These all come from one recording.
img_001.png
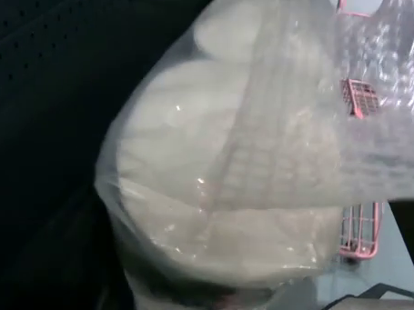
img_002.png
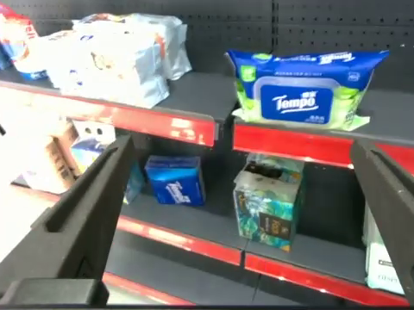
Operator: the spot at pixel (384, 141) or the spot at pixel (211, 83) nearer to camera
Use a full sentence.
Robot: Checking the spot at pixel (384, 141) against the spot at pixel (211, 83), the one with less depth is the spot at pixel (384, 141).
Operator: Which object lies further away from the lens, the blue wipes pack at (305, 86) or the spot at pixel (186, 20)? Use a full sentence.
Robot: Seen from the camera, of the blue wipes pack at (305, 86) and the spot at pixel (186, 20) the further one is the spot at pixel (186, 20).
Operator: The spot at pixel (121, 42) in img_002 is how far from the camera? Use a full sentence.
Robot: The camera is separated from the spot at pixel (121, 42) in img_002 by 478 mm.
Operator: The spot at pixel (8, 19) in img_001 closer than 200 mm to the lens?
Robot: No.
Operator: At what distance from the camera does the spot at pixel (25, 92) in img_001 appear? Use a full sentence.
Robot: Seen from the camera, the spot at pixel (25, 92) in img_001 lies at a depth of 351 mm.
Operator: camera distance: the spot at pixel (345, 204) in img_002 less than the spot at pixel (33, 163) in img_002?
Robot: Yes.
